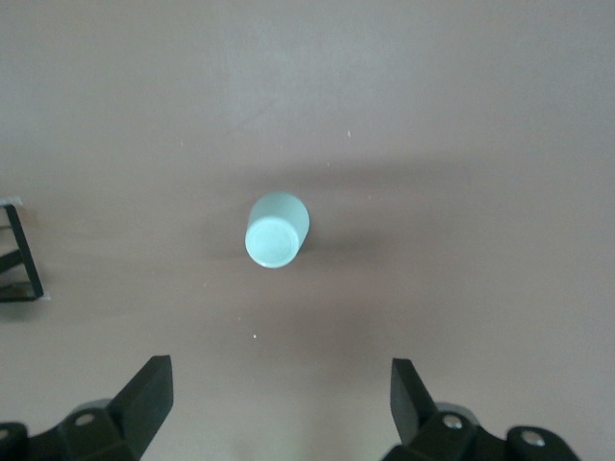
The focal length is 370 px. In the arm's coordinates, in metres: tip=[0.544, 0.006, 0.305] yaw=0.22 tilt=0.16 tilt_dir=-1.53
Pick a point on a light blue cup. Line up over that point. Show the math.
Light blue cup: pixel (279, 225)
Going straight down, the gripper lands at: (305, 217)
Gap right in the picture ≈ -0.026 m
Gap up in the picture ≈ 0.005 m, after correcting for the viewing angle (in raw pixels, the point is below the landing spot)
Picture right, in the arm's axes = (cos(yaw), sin(yaw)) = (cos(0.22), sin(0.22)) = (0.976, 0.218)
Picture up, in the arm's axes = (-sin(yaw), cos(yaw)) = (-0.218, 0.976)
Move = gap right × picture right + gap up × picture up = -0.026 × (0.976, 0.218) + 0.005 × (-0.218, 0.976) = (-0.026, -0.001) m
Target = tip + move = (0.544, 0.006) + (-0.026, -0.001) = (0.518, 0.005) m
Length of the move = √((-0.026)² + (-0.001)²) = 0.026 m
Lined up before the move (within 0.02 m)? 0.026 ≥ 0.02, so no
